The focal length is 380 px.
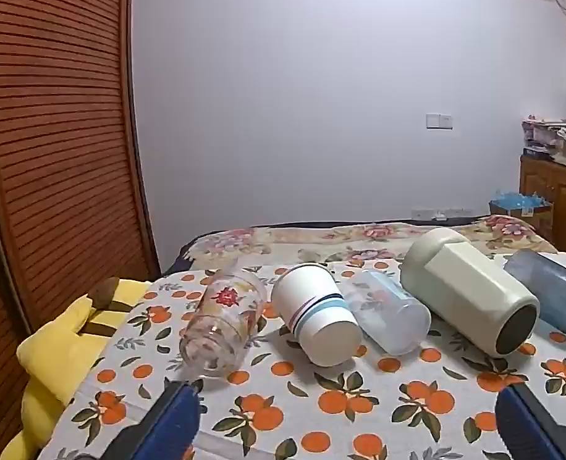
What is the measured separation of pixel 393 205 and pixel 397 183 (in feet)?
0.48

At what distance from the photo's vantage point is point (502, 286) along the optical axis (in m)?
0.29

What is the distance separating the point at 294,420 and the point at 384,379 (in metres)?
0.09

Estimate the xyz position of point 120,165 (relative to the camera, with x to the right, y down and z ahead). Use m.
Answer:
(-0.559, -0.229, 1.204)

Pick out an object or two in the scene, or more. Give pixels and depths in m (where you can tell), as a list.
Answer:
- white striped cup (316,315): 0.313 m
- cream flask (470,293): 0.301 m
- yellow plush toy (62,364): 0.473 m
- clear flowered glass (223,330)
- blue tumbler (553,290): 0.310 m
- clear plastic cup (393,312)

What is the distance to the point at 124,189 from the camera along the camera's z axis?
1233 millimetres

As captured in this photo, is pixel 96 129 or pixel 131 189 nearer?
pixel 96 129

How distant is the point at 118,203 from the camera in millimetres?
1180

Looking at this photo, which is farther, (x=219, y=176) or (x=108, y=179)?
(x=219, y=176)

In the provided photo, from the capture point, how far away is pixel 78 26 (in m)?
0.87

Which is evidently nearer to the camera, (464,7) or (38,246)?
(38,246)

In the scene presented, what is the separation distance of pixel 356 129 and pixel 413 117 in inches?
14.02

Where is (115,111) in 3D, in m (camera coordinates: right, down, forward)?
(-0.580, -0.413, 1.169)

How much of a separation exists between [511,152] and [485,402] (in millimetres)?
2376

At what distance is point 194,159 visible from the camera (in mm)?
2259

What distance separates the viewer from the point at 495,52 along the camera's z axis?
6.321 feet

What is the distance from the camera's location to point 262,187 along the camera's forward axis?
2.29m

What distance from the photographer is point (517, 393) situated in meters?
0.08
